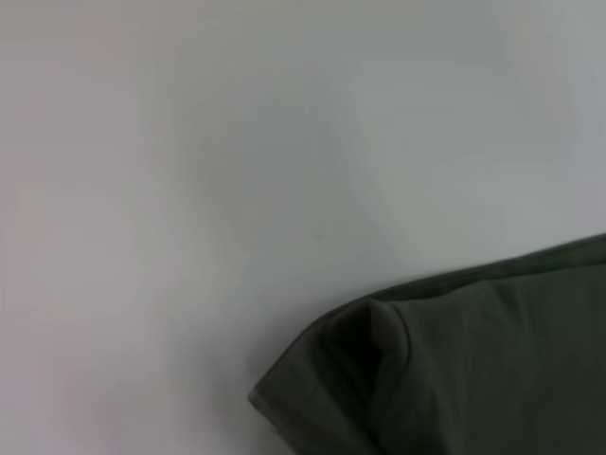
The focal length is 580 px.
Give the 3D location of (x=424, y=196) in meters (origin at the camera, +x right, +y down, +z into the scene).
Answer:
(0.072, -0.020, 0.326)

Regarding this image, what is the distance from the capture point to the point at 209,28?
324 mm

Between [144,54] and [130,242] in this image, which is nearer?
[130,242]

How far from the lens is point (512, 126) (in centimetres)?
39.5

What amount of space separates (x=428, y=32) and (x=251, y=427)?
0.994ft

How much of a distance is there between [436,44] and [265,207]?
20.7 centimetres

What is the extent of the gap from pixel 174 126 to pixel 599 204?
28.7 cm

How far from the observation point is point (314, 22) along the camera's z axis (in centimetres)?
36.3

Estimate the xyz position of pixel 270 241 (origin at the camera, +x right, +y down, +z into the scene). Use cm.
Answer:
(-1.3, 0.4, 27.1)

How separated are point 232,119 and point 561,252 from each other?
0.211 meters

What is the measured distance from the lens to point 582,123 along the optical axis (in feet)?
1.424

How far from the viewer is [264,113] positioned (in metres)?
0.309

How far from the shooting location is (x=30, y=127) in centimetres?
25.4

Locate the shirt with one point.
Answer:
[454,371]

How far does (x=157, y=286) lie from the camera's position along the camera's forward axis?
9.47 inches

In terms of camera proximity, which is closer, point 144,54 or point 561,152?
point 144,54

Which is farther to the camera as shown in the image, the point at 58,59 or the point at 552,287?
the point at 552,287

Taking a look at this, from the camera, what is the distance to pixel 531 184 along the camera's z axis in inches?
14.62
